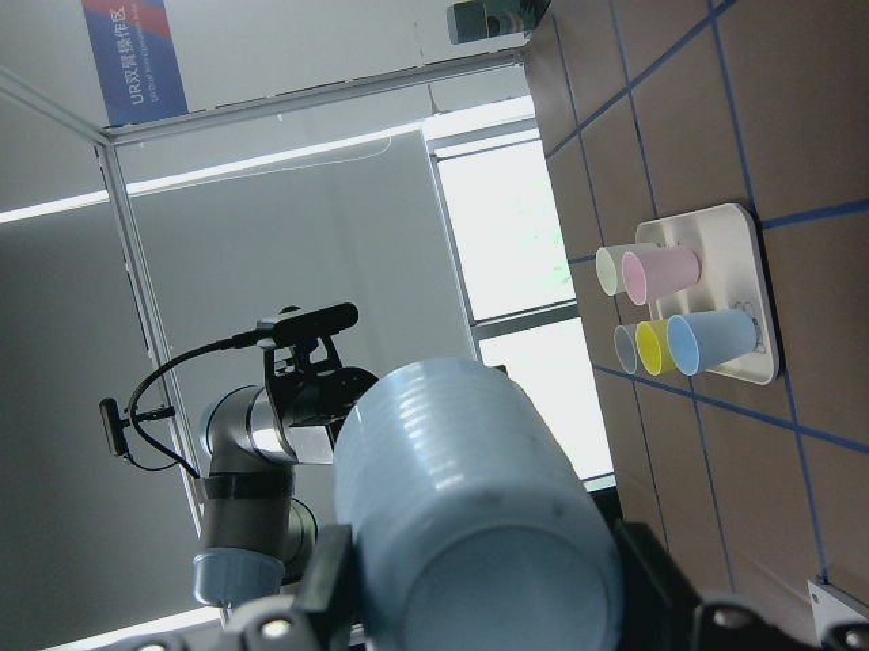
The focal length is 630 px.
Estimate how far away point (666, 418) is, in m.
1.09
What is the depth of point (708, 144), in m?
0.77
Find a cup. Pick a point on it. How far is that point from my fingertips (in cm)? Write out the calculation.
Where the fingertips would meet: pixel (484, 557), depth ≈ 16.0 cm
Cup: pixel (704, 339), depth ≈ 73.4 cm
Forward = object depth - fingertip depth = 73.4 - 16.0 = 57.4 cm
Right of the fingertips ≈ 29.5 cm
Down from the fingertips ≈ -3.9 cm
Straight-line distance = √(forward² + right² + down²) = √(57.4² + 29.5² + (-3.9)²) = 64.7 cm
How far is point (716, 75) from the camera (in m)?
0.72
